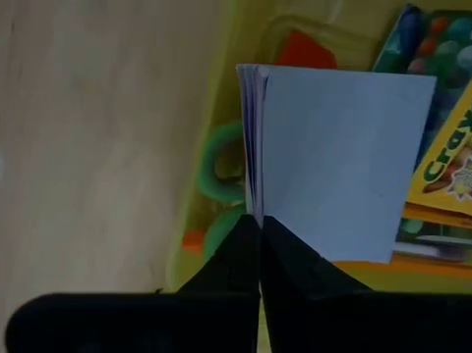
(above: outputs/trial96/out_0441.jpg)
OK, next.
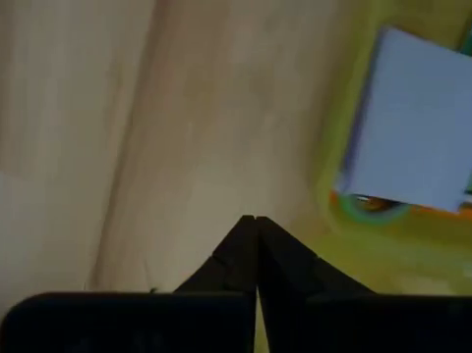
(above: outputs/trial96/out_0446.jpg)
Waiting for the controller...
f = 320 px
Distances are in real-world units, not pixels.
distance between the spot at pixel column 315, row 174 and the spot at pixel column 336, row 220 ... 1.4 inches.
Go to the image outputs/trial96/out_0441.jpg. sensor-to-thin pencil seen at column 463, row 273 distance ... 6.9 inches.
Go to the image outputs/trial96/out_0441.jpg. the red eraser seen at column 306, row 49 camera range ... 5.1 inches.
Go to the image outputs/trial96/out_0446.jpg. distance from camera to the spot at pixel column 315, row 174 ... 7.7 inches.
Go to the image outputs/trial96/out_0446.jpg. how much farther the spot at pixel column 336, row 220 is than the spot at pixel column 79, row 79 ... 1.4 inches.
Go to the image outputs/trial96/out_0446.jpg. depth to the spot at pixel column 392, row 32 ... 6.7 inches.
